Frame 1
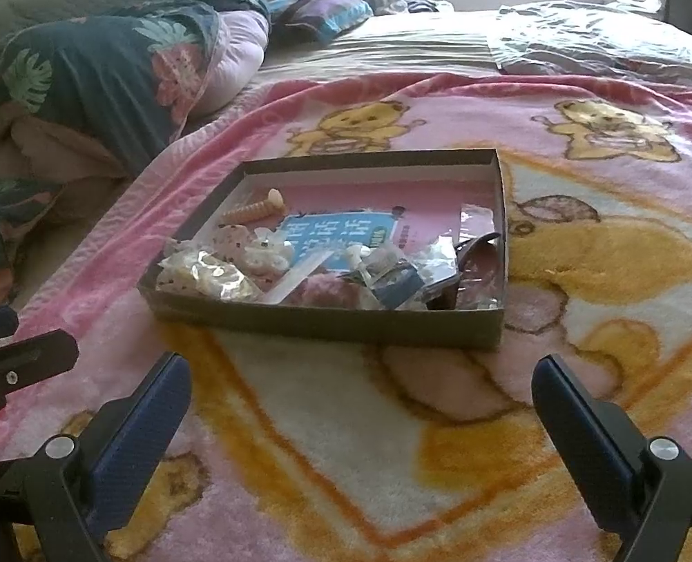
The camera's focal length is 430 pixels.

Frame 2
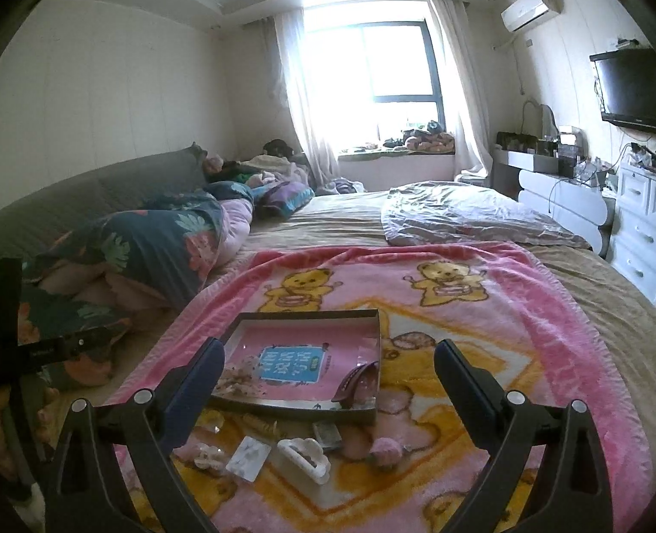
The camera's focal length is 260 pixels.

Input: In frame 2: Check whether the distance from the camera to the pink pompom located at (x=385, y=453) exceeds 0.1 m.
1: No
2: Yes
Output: 2
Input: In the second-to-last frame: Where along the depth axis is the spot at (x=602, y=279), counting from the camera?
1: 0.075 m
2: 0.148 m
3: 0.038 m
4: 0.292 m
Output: 4
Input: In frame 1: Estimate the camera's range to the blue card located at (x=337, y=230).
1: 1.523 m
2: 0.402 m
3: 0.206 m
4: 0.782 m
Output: 2
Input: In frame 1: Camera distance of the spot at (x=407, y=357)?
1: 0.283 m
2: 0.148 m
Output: 1
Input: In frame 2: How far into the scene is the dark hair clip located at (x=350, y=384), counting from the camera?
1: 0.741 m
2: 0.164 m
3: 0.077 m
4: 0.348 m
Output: 4
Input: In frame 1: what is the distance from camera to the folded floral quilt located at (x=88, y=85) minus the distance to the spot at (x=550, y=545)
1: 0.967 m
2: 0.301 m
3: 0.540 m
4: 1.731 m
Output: 2
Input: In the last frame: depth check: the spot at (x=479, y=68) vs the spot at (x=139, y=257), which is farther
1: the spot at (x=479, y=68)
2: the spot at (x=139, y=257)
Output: 1
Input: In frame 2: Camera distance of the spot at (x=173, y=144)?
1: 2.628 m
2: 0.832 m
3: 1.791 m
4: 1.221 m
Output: 3
